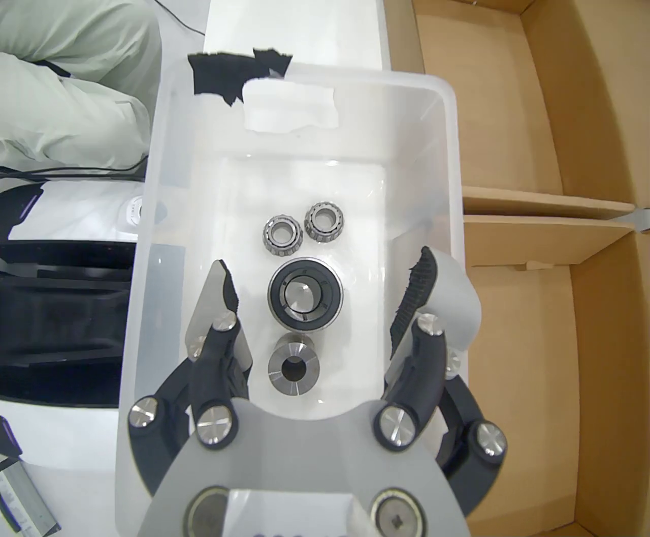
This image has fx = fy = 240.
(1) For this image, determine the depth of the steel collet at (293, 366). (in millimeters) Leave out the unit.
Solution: 178
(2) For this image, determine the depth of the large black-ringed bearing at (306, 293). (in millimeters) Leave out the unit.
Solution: 176
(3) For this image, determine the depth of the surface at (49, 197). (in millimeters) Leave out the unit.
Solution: 460
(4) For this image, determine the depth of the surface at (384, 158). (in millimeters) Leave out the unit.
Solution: 244
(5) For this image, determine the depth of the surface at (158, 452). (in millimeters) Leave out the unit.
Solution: 65
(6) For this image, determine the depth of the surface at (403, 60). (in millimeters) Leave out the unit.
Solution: 224
